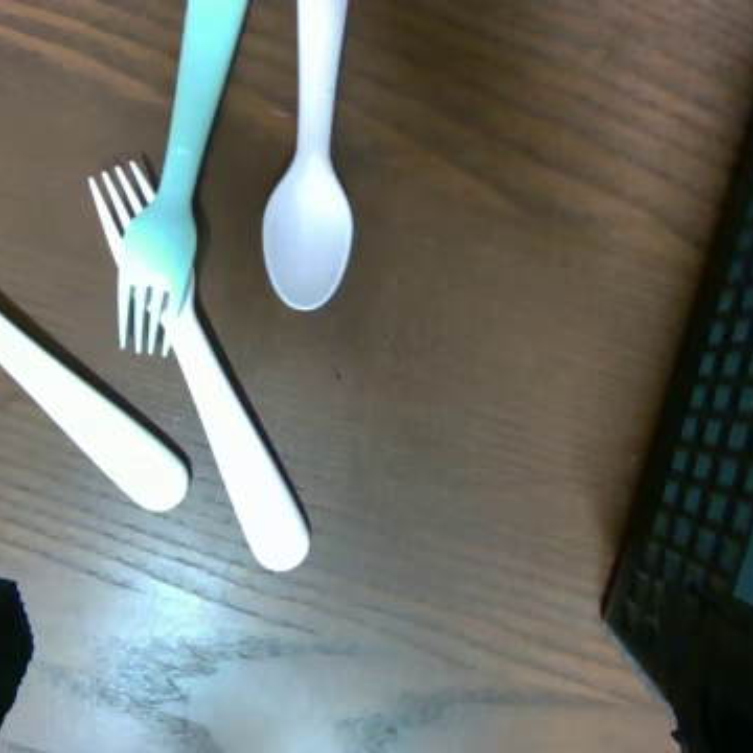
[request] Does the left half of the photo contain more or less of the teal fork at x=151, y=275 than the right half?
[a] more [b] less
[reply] a
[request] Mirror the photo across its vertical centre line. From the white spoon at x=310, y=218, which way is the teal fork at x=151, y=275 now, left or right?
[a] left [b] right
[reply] b
